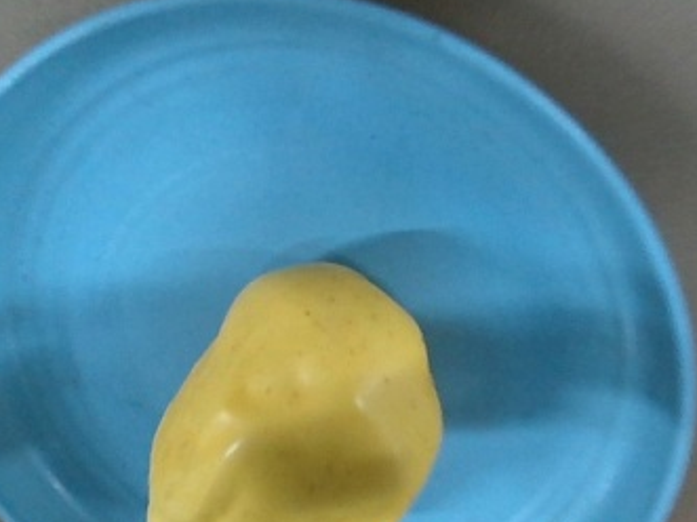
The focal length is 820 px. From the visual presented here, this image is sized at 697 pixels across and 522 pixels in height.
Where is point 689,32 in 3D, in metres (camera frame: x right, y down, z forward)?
(0.077, -0.051, 0.179)

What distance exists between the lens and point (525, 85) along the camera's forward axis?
0.579 feet

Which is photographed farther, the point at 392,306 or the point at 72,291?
the point at 72,291

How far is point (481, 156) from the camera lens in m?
0.191

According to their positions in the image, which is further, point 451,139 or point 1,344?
point 1,344

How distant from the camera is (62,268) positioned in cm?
22.4

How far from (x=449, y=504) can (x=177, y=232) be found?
0.106m

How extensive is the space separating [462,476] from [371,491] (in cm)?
4.2

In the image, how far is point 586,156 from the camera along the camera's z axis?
0.598 ft

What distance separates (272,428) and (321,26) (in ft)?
0.300

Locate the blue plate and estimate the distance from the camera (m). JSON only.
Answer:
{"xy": [74, 228], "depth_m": 0.219}

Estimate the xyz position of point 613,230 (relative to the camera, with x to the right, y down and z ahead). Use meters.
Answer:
(0.062, -0.007, 0.187)

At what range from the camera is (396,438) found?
0.193 meters

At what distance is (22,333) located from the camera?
0.760 ft

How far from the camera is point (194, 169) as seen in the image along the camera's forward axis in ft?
0.682

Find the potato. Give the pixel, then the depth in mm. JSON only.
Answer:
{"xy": [295, 457], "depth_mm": 188}

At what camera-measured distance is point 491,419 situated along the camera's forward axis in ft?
0.714

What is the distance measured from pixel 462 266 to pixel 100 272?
9.8 centimetres

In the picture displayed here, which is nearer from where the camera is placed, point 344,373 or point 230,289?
point 344,373
